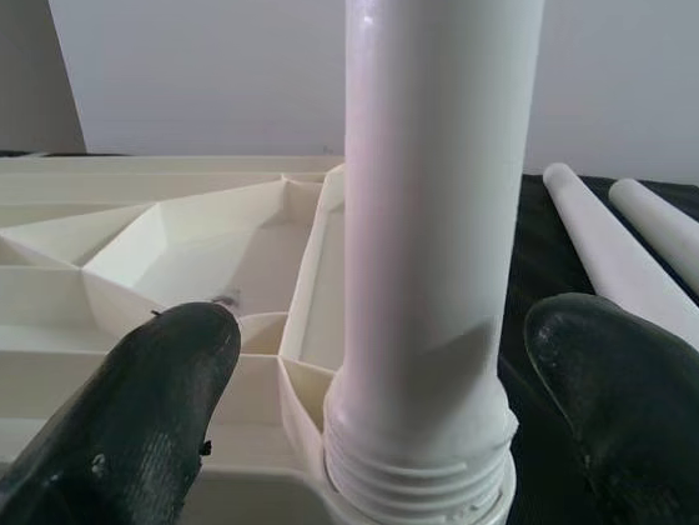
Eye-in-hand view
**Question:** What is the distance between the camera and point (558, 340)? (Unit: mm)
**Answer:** 87 millimeters

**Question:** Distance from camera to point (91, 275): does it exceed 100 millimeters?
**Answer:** Yes

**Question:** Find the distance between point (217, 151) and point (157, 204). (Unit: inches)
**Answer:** 12 inches

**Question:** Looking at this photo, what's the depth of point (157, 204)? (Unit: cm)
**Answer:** 33 centimeters

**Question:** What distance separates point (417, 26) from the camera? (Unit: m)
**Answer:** 0.07 meters

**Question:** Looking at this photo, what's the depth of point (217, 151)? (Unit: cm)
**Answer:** 61 centimeters

